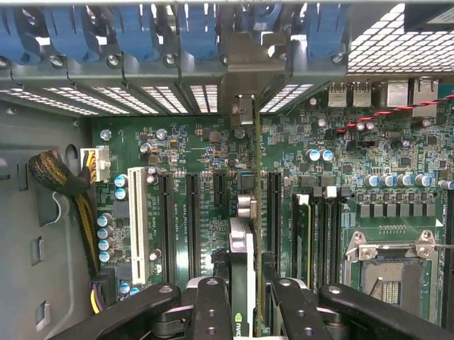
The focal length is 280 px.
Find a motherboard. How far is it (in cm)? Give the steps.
Location: (353, 202)
Endpoints: (96, 186), (446, 213)
Apparent size = √((446 - 96)² + (213 - 186)²) = 351 px
Physical size ≈ 27.4 cm
Distance from the camera = focal length · physical size / apparent size = 280 · 27.4 / 351 = 21.9 cm
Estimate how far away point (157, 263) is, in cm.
21.6
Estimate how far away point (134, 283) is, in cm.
20.4
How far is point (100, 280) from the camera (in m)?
0.198
